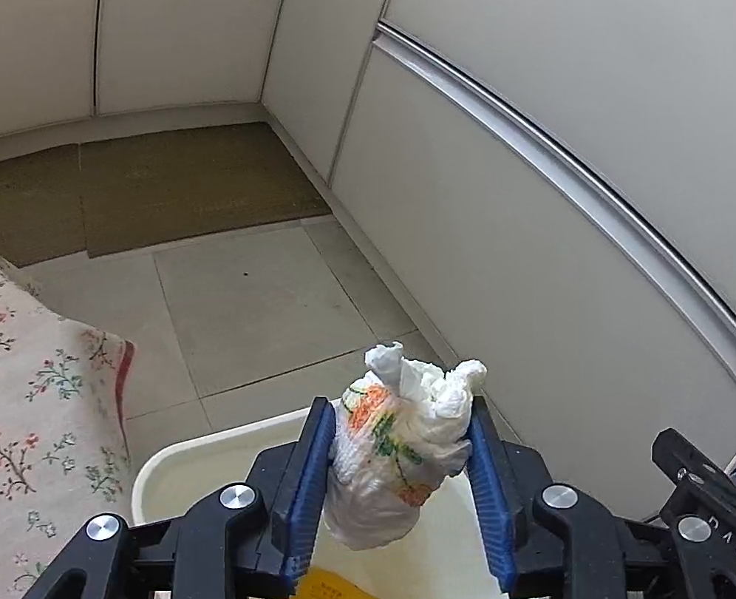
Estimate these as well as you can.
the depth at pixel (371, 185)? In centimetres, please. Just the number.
71
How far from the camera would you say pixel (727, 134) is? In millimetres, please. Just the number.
270
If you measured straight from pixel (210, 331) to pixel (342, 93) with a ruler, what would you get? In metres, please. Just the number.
0.45
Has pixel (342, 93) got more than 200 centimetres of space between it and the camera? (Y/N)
N
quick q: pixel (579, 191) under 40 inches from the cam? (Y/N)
Y
